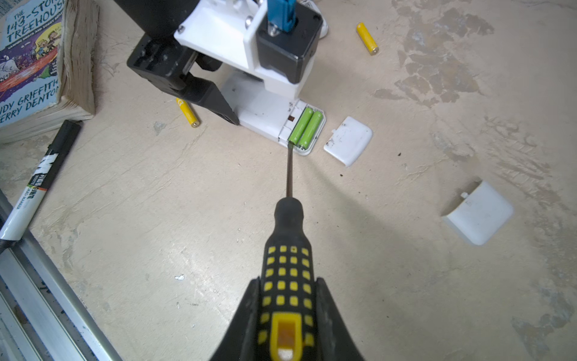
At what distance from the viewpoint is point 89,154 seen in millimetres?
252

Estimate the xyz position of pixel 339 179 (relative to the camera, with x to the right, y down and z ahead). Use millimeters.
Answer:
(57, 1, 218)

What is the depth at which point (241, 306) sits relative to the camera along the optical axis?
6.7 cm

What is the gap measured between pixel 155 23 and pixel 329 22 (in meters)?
0.224

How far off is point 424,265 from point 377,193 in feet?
0.244

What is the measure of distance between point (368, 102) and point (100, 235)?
33.4cm

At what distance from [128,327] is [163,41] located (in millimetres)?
244

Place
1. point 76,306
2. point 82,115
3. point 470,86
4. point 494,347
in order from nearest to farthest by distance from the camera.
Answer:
point 494,347
point 76,306
point 470,86
point 82,115

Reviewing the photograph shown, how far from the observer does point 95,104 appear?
10.68 inches

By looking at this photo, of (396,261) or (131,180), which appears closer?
(396,261)

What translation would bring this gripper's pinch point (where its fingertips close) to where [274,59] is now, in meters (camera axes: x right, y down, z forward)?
(-0.005, -0.117, 0.027)

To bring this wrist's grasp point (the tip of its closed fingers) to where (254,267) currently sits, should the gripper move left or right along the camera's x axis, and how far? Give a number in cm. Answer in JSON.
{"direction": "left", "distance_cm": 3.0}

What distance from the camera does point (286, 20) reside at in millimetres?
107

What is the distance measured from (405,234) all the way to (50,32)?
0.500 meters

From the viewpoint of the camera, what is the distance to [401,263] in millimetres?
193

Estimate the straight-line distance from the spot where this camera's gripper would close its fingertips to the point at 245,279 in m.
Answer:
0.121

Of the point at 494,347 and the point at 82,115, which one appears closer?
the point at 494,347

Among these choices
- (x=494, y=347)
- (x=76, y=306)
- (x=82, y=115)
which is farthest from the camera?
(x=82, y=115)

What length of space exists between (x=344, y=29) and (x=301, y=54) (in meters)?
0.209

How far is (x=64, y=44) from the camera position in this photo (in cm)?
25.4

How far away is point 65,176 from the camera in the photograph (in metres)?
0.246

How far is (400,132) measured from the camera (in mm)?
226

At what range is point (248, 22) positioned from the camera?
0.402ft

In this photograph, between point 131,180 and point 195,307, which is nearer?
point 195,307

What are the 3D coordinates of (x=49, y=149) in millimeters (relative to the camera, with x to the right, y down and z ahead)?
(-281, -32, 241)

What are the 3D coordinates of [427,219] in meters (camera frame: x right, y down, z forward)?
(0.140, 0.038, 0.201)

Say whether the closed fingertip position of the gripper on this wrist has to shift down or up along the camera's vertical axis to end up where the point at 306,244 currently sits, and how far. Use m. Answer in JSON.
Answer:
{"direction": "up", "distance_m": 0.023}
